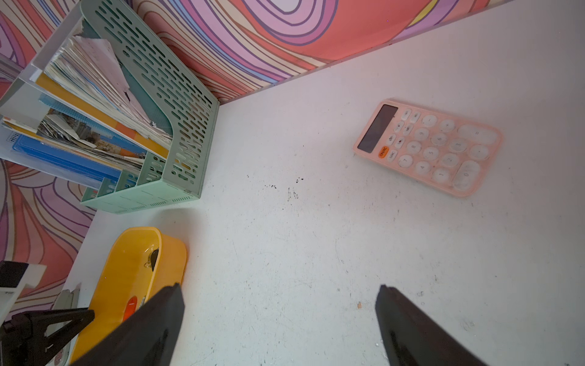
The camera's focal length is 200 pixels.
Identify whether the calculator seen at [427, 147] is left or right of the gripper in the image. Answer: Right, that's it.
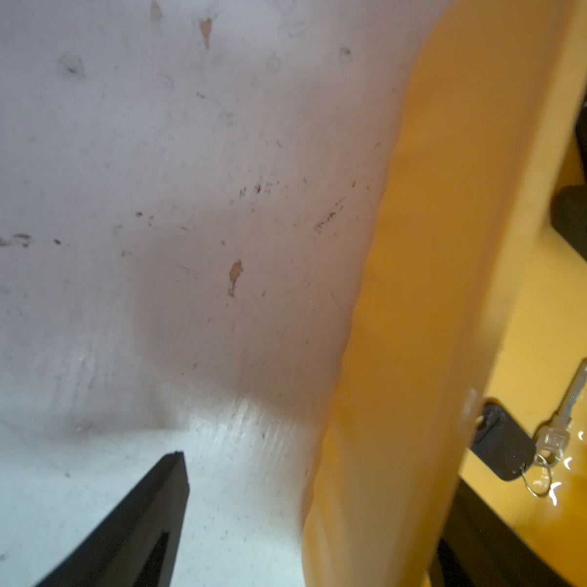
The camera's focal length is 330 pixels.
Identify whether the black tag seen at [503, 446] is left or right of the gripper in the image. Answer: Right, that's it.
